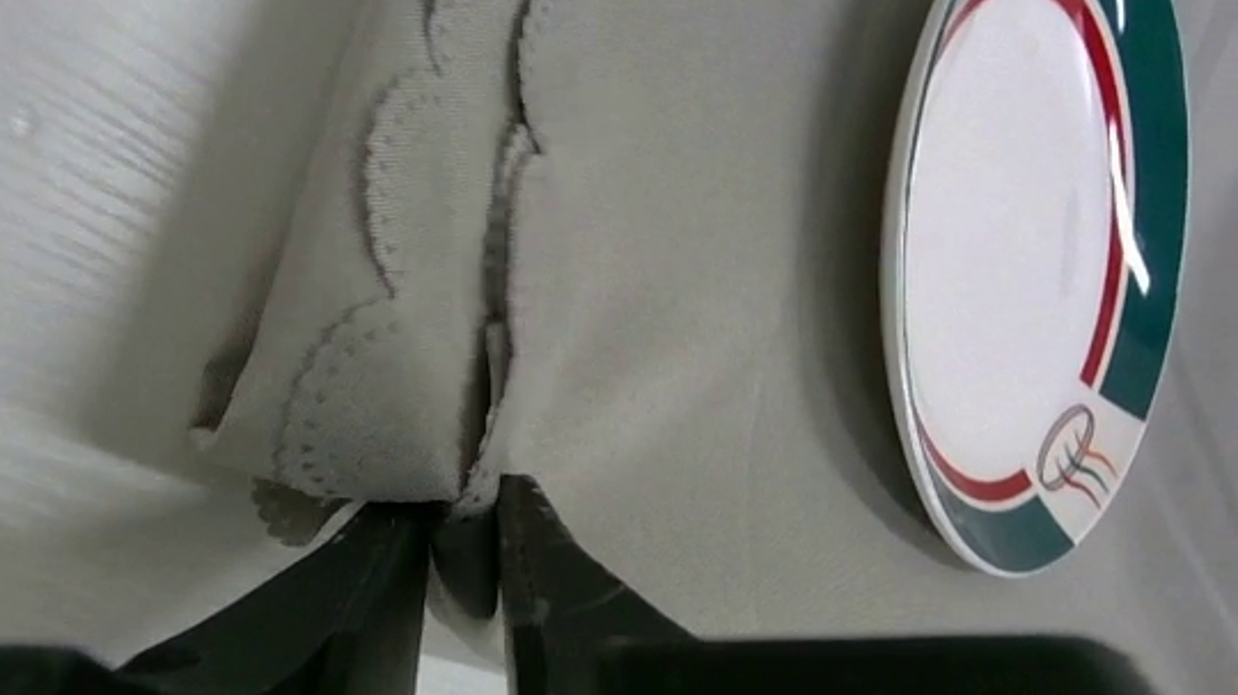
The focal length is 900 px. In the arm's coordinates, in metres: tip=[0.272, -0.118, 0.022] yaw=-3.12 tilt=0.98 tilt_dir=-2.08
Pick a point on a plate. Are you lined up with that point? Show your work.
Plate: at (1032, 219)
Spot straight below the gripper: (427, 476)
Error right in the picture ≈ 0.222 m
Error up in the picture ≈ 0.056 m
Picture right, in the arm's axes = (cos(yaw), sin(yaw)) = (cos(-3.12), sin(-3.12)) = (-1.000, -0.022)
Picture up, in the arm's axes = (-sin(yaw), cos(yaw)) = (0.022, -1.000)
Move = error right · picture right + error up · picture up = 0.222 · (-1.000, -0.022) + 0.056 · (0.022, -1.000) = (-0.221, -0.061) m
Target = tip + move = (0.272, -0.118) + (-0.221, -0.061) = (0.051, -0.179) m
Distance to move = √((-0.221)² + (-0.061)²) = 0.229 m
Lined up (within 0.02 m)? 0.229 ≥ 0.02, so no
